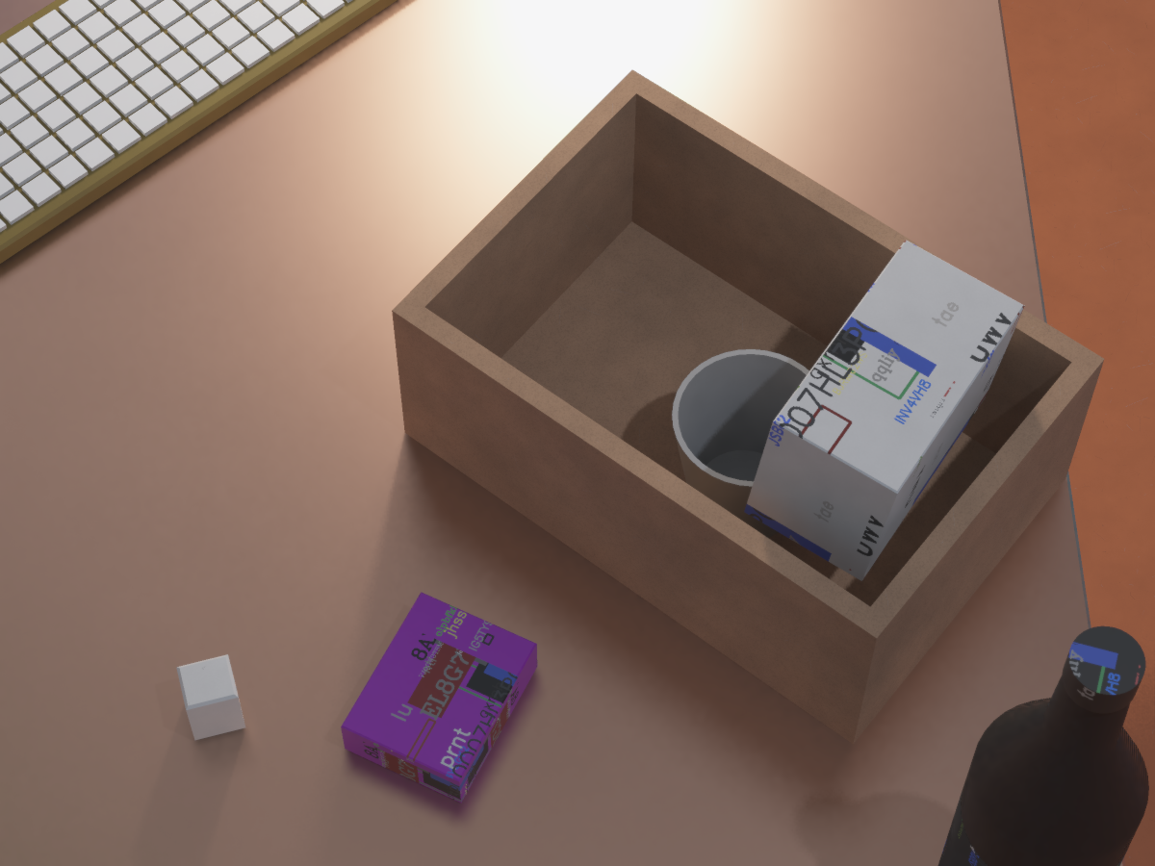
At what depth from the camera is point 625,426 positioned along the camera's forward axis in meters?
1.422

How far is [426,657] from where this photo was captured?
1.321m

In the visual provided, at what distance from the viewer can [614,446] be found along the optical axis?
1279 mm

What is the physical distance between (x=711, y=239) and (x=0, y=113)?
42.4 cm

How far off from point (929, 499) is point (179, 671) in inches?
16.10

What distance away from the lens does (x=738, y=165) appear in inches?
54.24

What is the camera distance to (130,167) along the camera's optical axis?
4.936 ft

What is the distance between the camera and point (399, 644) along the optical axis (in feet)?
4.348

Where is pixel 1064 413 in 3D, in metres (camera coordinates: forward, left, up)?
(1.298, -0.243, 0.010)

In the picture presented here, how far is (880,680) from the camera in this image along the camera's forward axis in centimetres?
129.2

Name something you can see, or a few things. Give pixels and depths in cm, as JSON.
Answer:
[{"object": "box", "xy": [440, 697], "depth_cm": 131.0}]

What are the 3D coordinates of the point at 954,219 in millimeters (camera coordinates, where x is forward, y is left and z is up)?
(1499, -217, 123)

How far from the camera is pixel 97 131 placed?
4.957 ft

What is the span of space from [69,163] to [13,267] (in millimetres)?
69

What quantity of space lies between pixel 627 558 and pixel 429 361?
0.145 meters

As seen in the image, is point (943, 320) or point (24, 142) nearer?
point (943, 320)

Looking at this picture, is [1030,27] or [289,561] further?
[1030,27]

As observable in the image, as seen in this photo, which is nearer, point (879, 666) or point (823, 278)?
point (879, 666)
